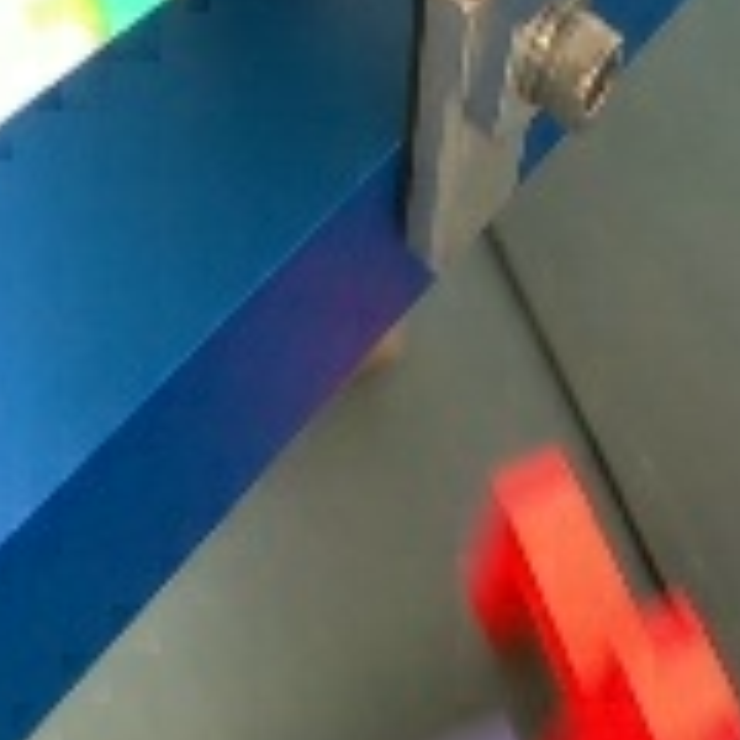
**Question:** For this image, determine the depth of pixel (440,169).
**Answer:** approximately 13.1 centimetres

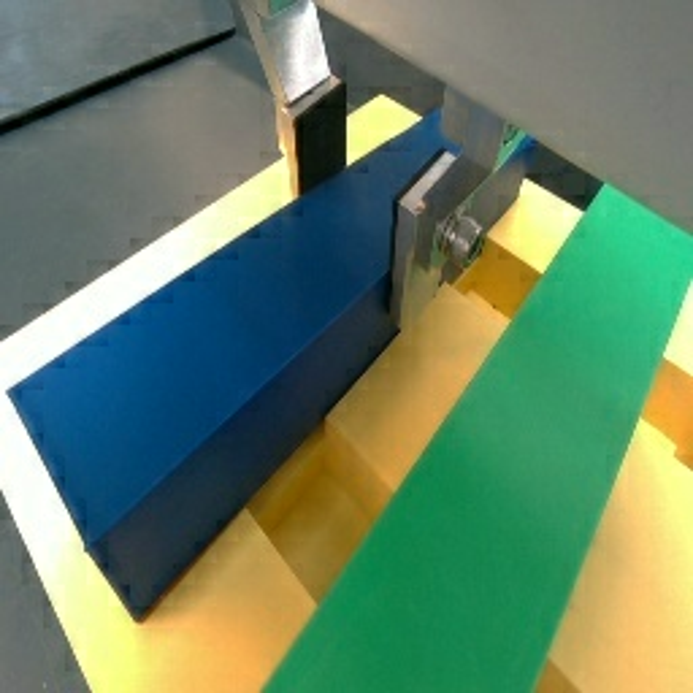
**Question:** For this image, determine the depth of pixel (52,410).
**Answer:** approximately 9.2 centimetres

